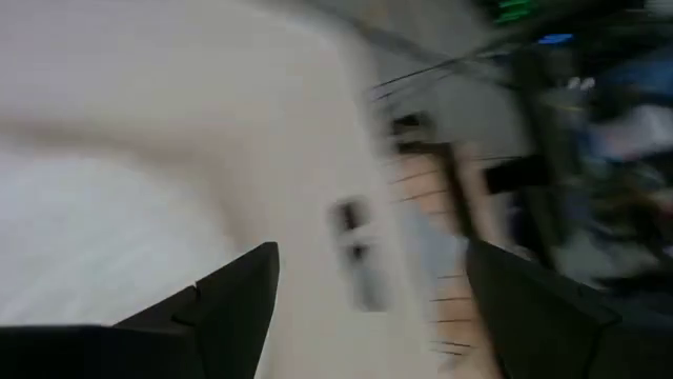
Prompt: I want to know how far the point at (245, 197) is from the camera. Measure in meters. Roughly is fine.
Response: around 0.31 m

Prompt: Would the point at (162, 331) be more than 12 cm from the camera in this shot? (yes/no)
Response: no

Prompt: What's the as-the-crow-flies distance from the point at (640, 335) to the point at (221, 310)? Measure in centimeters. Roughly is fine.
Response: around 7 cm

